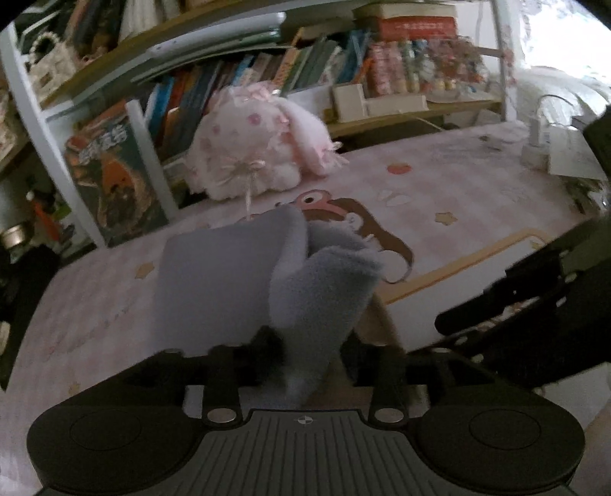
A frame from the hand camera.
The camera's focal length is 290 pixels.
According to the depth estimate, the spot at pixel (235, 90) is 13.6 inches from the camera.
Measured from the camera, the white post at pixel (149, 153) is 15.9 inches away.
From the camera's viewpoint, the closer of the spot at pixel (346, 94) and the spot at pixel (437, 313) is the spot at pixel (437, 313).
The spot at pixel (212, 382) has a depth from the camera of 2.9 inches.
